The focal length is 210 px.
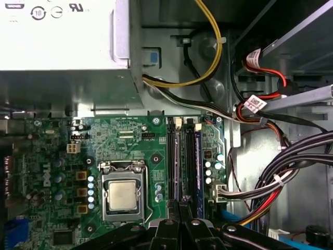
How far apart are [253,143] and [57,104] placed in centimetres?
22.7

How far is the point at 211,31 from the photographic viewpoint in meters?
0.255

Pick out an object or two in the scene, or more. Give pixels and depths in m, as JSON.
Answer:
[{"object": "ram", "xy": [197, 157], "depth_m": 0.221}, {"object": "processor", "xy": [123, 196], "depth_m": 0.226}, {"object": "silver power supply", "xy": [63, 42], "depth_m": 0.094}]

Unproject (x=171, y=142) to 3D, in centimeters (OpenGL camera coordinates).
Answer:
(0.6, -1.6, -23.3)

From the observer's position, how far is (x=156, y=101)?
0.249m

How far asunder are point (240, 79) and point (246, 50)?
6.1 centimetres

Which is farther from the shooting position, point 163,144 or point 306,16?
point 163,144

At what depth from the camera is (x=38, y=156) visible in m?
0.229

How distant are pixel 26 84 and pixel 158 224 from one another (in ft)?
0.350

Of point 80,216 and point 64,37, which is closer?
point 64,37

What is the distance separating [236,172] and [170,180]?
0.085 m

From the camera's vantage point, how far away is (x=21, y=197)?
0.222 m

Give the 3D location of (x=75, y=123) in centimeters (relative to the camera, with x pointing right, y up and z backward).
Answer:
(-10.1, 0.5, -23.1)

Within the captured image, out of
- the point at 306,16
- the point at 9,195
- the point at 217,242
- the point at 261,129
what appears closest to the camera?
the point at 217,242

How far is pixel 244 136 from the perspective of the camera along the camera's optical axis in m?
0.259

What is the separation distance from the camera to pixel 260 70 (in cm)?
18.2

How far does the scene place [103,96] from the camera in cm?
16.3

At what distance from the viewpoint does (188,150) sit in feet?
0.758
